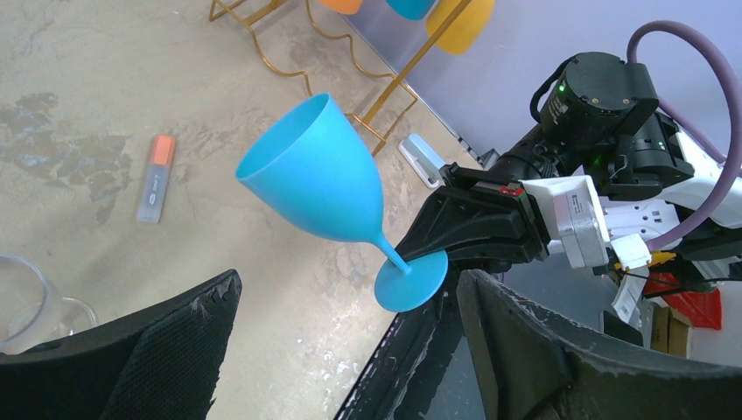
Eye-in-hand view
**what's the side-to-side gap from the fingers to the orange marker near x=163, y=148
Answer in centimetres.**
Left by 26.1 centimeters

**How far must I push the gripper forward so the fingertips line up with the orange marker, in centimetres?**
29.6 centimeters

